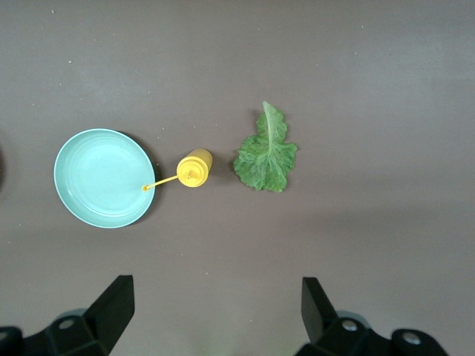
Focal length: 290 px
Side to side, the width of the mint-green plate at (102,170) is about 20 cm.
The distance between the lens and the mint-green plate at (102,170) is 57 cm.
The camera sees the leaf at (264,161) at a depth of 55 cm.
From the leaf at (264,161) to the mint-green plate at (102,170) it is 32 cm.
